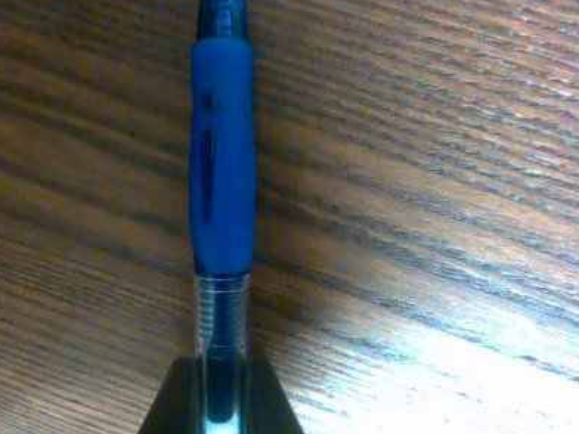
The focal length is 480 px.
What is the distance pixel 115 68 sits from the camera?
0.09m

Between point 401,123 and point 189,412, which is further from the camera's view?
point 401,123

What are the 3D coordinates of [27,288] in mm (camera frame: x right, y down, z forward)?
(-56, 15, 96)

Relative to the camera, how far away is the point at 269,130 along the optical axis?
3.59 inches

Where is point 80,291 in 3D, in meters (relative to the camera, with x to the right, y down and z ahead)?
(-0.044, 0.016, 0.096)

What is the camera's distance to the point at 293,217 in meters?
0.09

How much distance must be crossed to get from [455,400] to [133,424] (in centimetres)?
6.7

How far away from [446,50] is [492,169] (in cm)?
2.3

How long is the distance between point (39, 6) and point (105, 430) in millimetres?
90

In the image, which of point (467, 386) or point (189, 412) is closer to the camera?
point (189, 412)

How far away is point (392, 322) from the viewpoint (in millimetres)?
98

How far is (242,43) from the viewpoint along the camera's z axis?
3.19 inches

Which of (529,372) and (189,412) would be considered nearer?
(189,412)

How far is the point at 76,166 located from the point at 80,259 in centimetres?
1.9

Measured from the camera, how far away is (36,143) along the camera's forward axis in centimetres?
9.1

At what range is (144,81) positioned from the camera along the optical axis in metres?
0.09

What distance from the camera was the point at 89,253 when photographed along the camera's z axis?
0.10 metres

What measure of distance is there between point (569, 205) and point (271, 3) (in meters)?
0.07

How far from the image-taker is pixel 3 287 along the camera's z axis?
0.10m

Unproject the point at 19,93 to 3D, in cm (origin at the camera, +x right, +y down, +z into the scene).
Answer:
(-5.4, -2.5, 8.9)

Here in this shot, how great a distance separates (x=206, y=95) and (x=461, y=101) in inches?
1.82
